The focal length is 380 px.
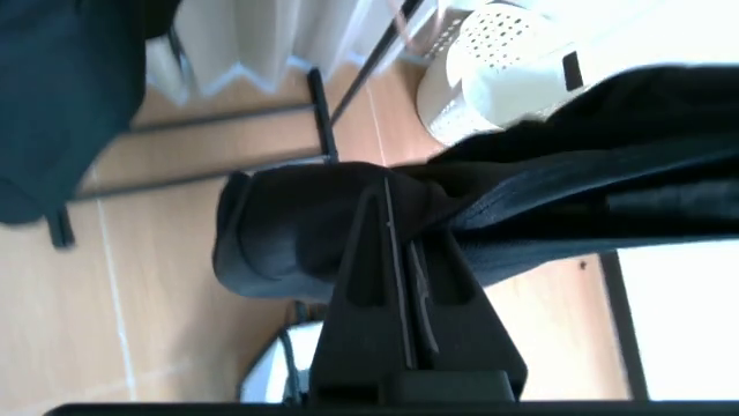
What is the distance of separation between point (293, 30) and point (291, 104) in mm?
264

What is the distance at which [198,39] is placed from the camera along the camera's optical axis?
0.877 metres

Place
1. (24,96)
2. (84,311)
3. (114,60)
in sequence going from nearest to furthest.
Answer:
(24,96) → (114,60) → (84,311)

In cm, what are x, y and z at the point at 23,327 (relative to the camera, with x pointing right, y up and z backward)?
(-88.4, -30.8, -97.6)

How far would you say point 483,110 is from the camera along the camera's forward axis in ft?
4.617

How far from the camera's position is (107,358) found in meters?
1.017

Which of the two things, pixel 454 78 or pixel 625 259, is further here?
pixel 625 259

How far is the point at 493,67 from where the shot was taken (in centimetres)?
138.4

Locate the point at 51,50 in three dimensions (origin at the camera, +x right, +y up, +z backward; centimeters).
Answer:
(-28.9, 14.6, -34.7)

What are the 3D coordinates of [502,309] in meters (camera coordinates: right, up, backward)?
(0.504, -0.368, -1.383)

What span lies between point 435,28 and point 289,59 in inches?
18.85

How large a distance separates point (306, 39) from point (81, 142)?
0.775 m

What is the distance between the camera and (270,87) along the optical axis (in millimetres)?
1212

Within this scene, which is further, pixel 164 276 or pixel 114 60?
pixel 164 276

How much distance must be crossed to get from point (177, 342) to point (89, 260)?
1.083 ft

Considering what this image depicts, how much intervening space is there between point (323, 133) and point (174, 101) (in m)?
0.461

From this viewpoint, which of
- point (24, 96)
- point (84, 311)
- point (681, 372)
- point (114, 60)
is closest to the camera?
point (24, 96)

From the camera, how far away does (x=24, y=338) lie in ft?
3.194

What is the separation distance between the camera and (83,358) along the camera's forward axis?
100.2 cm

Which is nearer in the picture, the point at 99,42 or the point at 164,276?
the point at 99,42

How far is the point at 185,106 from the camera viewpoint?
115.6 centimetres

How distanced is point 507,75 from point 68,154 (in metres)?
1.329

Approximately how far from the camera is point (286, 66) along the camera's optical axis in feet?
4.034
